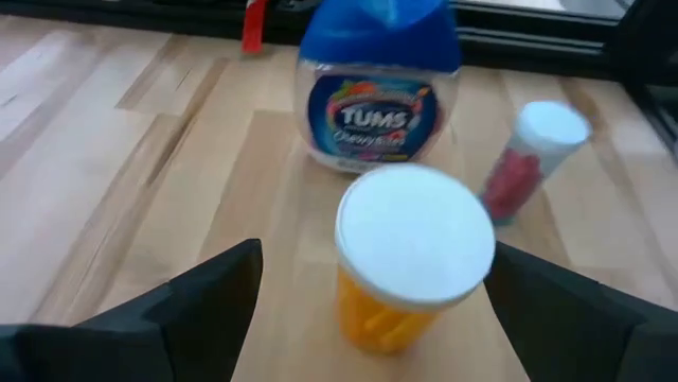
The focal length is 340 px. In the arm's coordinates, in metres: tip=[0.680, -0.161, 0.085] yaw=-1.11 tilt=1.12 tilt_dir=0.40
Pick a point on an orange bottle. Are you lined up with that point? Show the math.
Orange bottle: pixel (408, 260)
Going straight down, the gripper lands at: (373, 253)
Gap right in the image: about 0.005 m
Gap up in the image: about -0.012 m
Image right, in the arm's axes = (cos(yaw), sin(yaw)) = (cos(-1.11), sin(-1.11)) = (0.445, -0.896)
Image up, in the arm's axes = (-sin(yaw), cos(yaw)) = (0.896, 0.445)
Move = gap right * image right + gap up * image up = 0.005 * (0.445, -0.896) + (-0.012) * (0.896, 0.445) = (-0.009, -0.010) m
Goal = tip + move = (0.680, -0.161) + (-0.009, -0.010) = (0.671, -0.171) m
Distance to move = sqrt((-0.009)^2 + (-0.010)^2) = 0.013 m
Lined up (within 0.02 m)? 0.013 < 0.02, so yes
